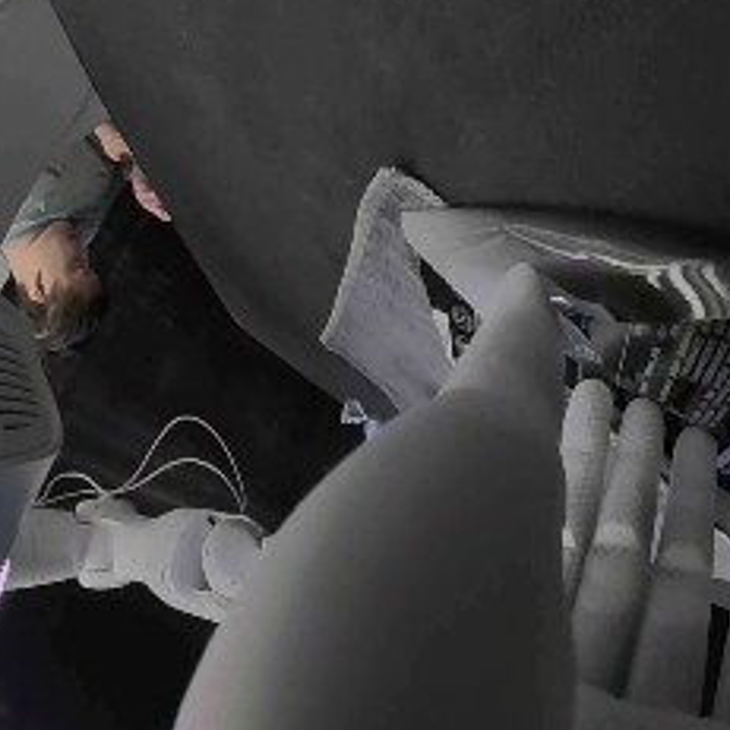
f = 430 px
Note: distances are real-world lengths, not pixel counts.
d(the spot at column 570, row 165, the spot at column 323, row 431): 1.259m
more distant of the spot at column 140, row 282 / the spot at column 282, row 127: the spot at column 140, row 282
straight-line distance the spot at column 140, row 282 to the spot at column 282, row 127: 1.418m
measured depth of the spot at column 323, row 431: 1.324m
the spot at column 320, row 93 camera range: 0.134m
